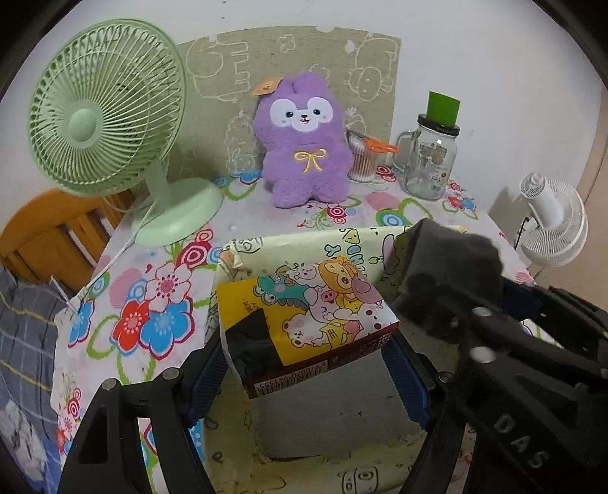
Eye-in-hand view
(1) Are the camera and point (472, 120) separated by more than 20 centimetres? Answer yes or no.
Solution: yes
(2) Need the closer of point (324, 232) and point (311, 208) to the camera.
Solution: point (324, 232)
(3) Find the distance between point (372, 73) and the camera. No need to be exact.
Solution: about 30 centimetres
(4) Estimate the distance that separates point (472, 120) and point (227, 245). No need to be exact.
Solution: about 58 centimetres
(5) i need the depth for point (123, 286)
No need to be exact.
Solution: about 25 centimetres
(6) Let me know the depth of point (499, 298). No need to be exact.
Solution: about 10 centimetres
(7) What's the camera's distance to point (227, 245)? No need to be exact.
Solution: about 15 centimetres
